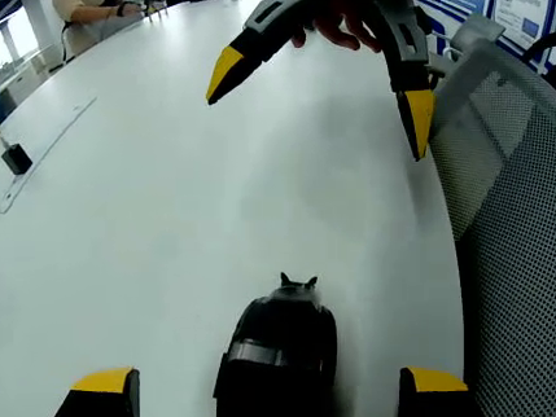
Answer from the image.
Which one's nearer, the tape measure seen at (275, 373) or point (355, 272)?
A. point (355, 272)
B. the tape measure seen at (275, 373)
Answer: B.
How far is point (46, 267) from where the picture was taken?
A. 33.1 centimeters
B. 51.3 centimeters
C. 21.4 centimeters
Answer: C.
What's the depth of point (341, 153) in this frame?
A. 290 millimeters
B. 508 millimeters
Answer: A.
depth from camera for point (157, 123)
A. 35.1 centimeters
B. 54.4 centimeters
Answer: A.
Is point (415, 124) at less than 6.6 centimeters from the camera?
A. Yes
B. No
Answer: B.
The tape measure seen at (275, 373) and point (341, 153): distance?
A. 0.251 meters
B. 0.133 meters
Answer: A.
